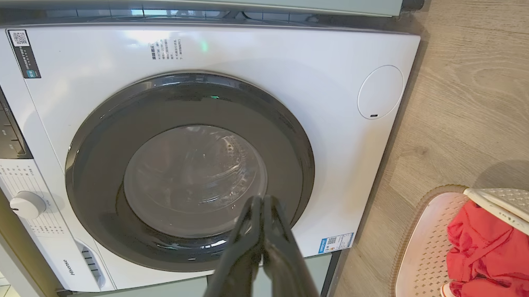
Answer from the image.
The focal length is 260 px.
Set the gripper width for the white knob @ (28, 204): how wide is it? In inches, please.
2.2 inches
Can you tell me whether the round cover @ (380, 92) or the laundry basket @ (412, 266) is closer to the camera?
the laundry basket
Give me the range from the camera to the white washer @ (178, 57). In inches, please.
16.9 inches
The white knob @ (28, 204) is how far from the camera? In inches, please.
19.0 inches
What is the direct line distance between the white knob @ (28, 204) and the laundry basket @ (412, 266)? In inches, please.
28.8 inches
